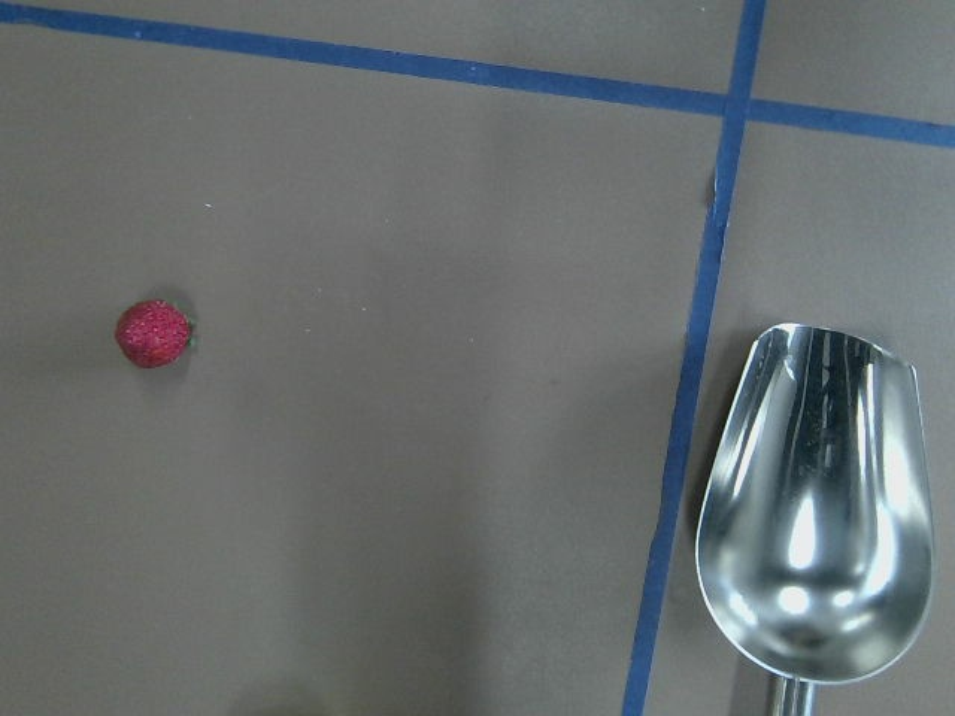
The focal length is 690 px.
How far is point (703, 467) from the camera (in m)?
0.325
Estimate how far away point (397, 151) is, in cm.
32.8
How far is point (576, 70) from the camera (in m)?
0.321
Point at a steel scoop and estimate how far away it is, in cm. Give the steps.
Pixel: (816, 552)
Opposite edges: (814, 328), (814, 683)
Apparent size = 683 - 328 = 355 px
Physical size ≈ 15.2 cm
Distance from the camera = focal length * physical size / apparent size = 690 * 15.2 / 355 = 29.5 cm
